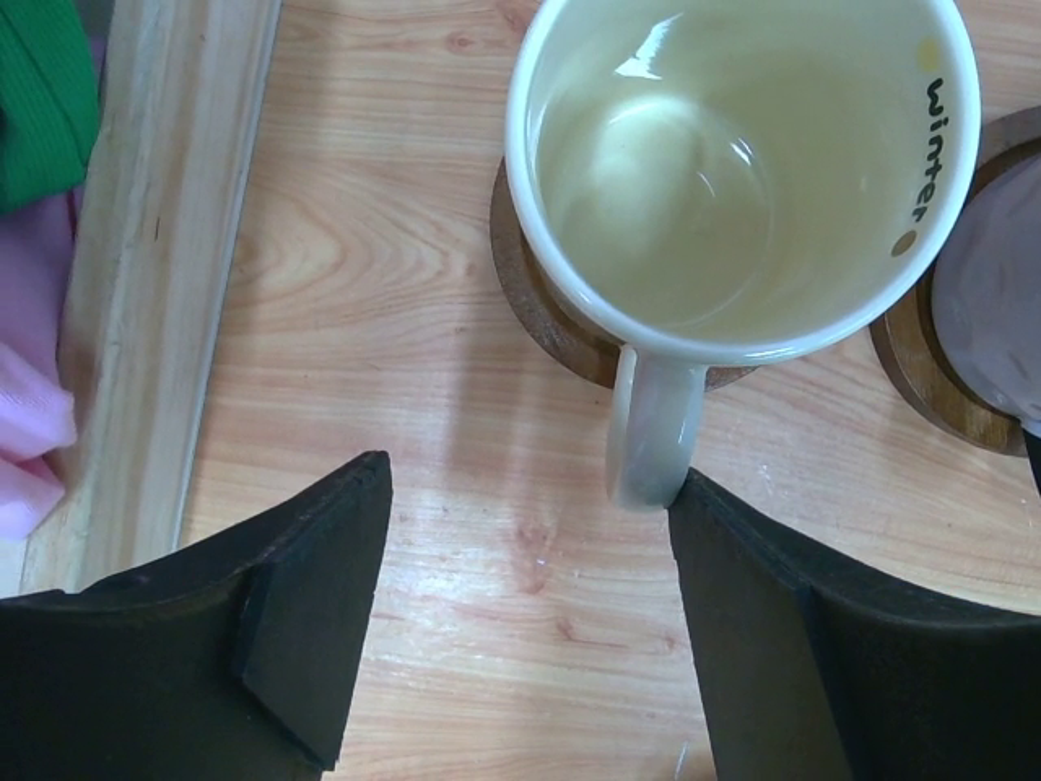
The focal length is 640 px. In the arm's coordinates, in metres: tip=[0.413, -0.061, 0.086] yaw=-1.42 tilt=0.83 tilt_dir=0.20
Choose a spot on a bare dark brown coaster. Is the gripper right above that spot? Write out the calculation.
Bare dark brown coaster: at (579, 345)
Where the gripper would land: (539, 442)
Offset right in the picture ≈ 0.012 m
Offset up in the picture ≈ 0.034 m
Picture right, in the arm's axes = (cos(yaw), sin(yaw)) = (cos(-1.42), sin(-1.42)) = (0.150, -0.989)
Picture up, in the arm's axes = (-sin(yaw), cos(yaw)) = (0.989, 0.150)
Move = offset right × picture right + offset up × picture up = 0.012 × (0.150, -0.989) + 0.034 × (0.989, 0.150) = (0.035, -0.007) m
Target = tip + move = (0.413, -0.061) + (0.035, -0.007) = (0.448, -0.068) m
Length of the move = √(0.035² + (-0.007)²) = 0.036 m
Lined up (within 0.02 m)? 0.036 ≥ 0.02, so no
